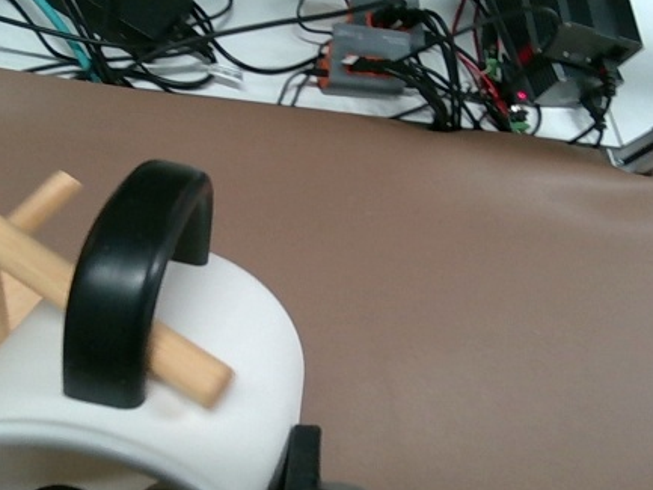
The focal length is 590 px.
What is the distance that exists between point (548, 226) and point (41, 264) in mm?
617

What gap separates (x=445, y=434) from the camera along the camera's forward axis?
513 millimetres

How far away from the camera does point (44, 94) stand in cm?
48.5

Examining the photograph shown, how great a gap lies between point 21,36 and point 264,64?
0.733 feet

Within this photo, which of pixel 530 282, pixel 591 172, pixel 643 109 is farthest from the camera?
pixel 643 109

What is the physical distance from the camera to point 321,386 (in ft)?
1.586

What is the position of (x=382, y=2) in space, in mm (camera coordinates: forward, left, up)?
(656, -62, 270)

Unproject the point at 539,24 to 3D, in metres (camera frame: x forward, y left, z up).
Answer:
(0.676, -0.243, 0.252)

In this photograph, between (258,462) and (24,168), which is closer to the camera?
(258,462)

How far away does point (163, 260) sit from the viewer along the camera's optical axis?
4.41 inches

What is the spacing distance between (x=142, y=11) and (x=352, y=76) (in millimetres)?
214

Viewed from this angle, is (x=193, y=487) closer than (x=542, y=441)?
Yes

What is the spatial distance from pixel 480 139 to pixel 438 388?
301 mm

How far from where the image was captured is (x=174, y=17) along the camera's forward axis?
1.781 ft

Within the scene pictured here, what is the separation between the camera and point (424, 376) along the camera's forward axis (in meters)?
0.527

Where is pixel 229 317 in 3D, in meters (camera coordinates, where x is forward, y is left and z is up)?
(0.150, 0.025, -0.019)

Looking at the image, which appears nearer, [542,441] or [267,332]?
[267,332]

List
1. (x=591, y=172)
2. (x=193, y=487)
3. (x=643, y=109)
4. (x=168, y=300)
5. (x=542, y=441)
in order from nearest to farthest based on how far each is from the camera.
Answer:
1. (x=193, y=487)
2. (x=168, y=300)
3. (x=542, y=441)
4. (x=591, y=172)
5. (x=643, y=109)

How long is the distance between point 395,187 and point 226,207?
7.14 inches

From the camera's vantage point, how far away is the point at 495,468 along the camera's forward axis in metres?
0.519

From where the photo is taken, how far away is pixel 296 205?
0.543m

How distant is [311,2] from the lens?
0.661 metres

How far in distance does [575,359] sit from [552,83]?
0.331m
